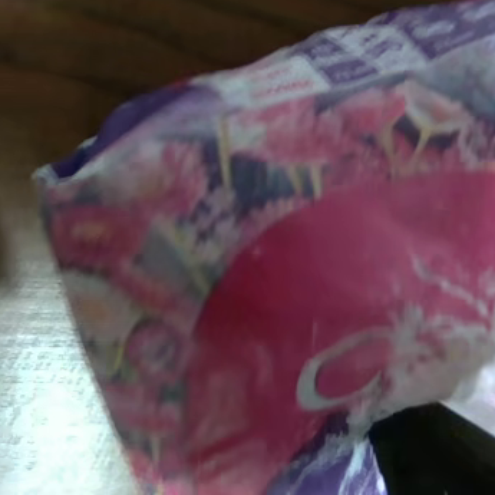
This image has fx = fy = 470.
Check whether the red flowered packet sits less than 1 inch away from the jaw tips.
nope
